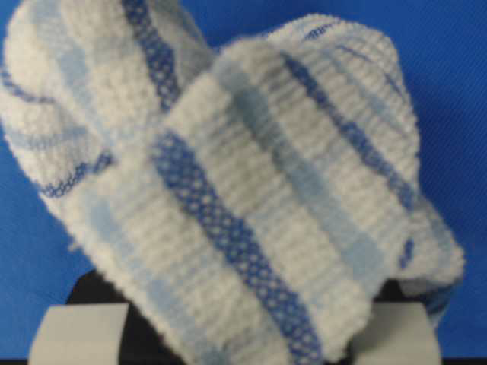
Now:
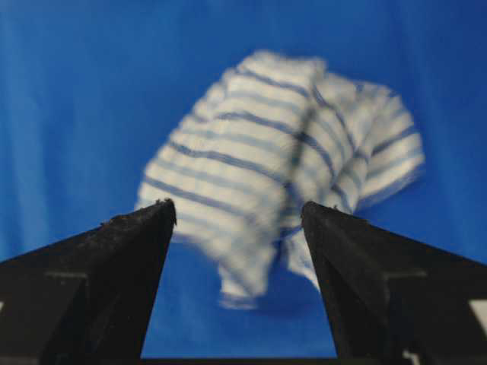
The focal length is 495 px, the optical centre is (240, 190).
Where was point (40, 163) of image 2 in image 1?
out of view
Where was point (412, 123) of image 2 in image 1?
out of view
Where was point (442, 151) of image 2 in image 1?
out of view
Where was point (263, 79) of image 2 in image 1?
out of view
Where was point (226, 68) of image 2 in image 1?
out of view
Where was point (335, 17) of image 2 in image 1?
out of view
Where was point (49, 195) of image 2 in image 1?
out of view
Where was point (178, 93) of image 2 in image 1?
out of view
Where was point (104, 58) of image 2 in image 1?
out of view
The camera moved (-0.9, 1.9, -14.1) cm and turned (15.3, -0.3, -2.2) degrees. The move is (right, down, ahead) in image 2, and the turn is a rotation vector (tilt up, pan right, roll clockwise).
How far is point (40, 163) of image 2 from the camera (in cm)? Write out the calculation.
Match in image 1: out of view, so can't triangulate
Depth by eye ≈ 31.2 cm
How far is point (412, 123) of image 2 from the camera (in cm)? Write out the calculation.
Match in image 1: out of view, so can't triangulate
Depth by eye ≈ 32.0 cm
